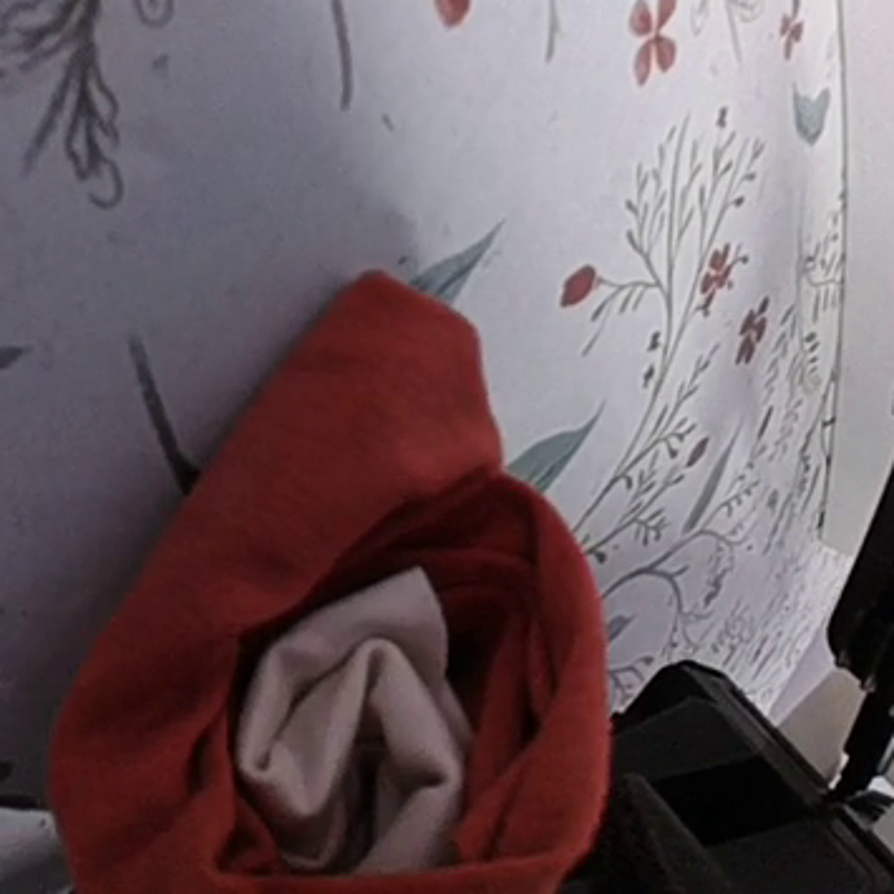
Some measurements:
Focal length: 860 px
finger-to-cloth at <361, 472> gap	0.048 metres
